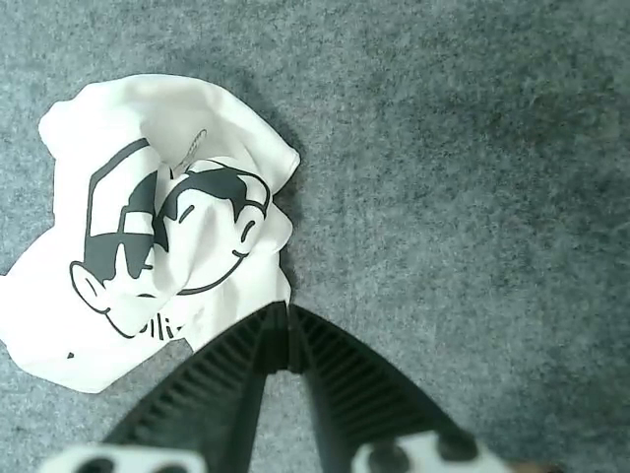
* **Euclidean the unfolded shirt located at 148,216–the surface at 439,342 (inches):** 6.6
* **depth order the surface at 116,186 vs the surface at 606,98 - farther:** surface at 606,98
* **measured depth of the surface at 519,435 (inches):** 9.8
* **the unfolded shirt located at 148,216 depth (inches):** 7.0
